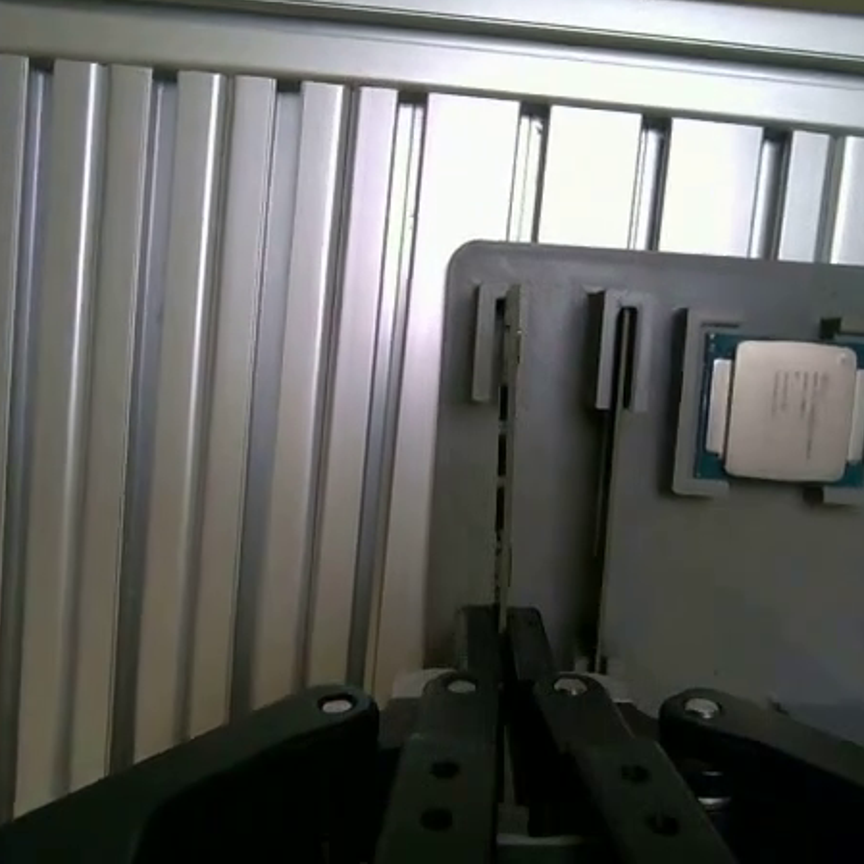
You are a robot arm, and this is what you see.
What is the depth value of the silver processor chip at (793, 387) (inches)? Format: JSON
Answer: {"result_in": 9.0}
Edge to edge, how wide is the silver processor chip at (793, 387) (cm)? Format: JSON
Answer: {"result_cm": 3.9}
